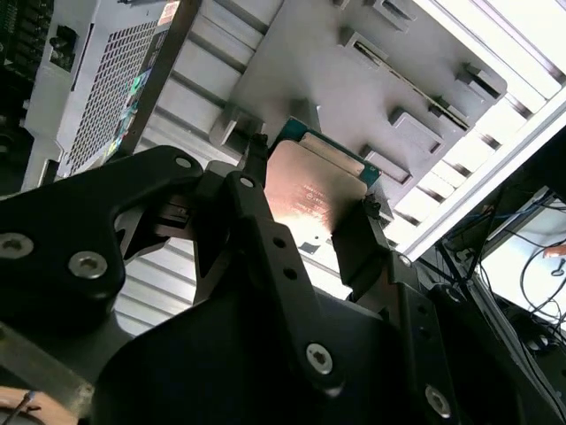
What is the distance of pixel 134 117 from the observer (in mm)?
336

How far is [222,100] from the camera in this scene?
0.345 metres

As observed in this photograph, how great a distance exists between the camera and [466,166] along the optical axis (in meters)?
0.381

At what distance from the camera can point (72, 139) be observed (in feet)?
0.689

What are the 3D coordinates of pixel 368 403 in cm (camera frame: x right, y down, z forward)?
(1.6, 3.6, 6.5)

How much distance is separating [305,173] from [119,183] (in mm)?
73

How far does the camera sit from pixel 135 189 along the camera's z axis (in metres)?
0.086

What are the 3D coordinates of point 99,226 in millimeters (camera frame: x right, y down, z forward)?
(-37, 3, 72)

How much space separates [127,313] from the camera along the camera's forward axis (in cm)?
51.8

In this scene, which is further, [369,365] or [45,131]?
[45,131]

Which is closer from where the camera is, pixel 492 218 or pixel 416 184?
pixel 416 184

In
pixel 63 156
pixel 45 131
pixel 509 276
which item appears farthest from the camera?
pixel 509 276

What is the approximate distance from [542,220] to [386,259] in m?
1.470

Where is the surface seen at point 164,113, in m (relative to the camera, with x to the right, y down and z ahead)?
(-0.118, -0.098, 0.354)

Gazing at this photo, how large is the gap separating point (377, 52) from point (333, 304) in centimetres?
26.8

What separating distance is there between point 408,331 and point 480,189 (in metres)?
0.375

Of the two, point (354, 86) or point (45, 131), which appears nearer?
point (45, 131)

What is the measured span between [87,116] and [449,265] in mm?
1272

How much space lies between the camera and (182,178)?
99 mm

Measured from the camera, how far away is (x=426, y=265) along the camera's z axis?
48.17 inches

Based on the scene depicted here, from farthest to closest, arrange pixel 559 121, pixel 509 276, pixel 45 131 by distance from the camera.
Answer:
pixel 509 276
pixel 559 121
pixel 45 131

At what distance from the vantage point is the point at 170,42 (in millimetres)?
301

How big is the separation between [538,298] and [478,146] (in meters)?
1.525
